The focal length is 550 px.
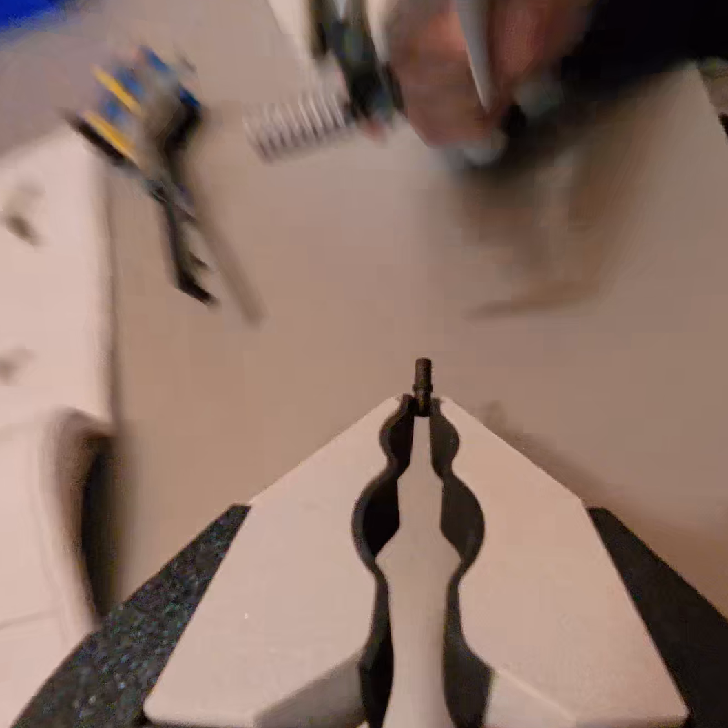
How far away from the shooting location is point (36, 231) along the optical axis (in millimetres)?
324

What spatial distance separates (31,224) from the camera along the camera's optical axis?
12.91 inches

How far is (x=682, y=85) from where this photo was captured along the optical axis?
23.7 cm

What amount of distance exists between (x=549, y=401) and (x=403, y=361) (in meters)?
0.058

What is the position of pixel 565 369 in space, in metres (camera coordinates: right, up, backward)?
(0.072, -0.004, -0.192)

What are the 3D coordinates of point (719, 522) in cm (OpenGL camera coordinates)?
(10.7, -4.8, -15.1)

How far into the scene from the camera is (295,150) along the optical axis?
0.293 m

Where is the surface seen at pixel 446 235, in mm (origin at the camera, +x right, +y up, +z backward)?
(36, 49, -238)

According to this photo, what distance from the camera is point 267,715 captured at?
59 millimetres

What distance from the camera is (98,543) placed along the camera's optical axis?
0.723 ft

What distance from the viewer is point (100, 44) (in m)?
0.395

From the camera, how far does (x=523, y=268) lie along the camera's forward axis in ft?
0.717

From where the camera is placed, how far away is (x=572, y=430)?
180mm
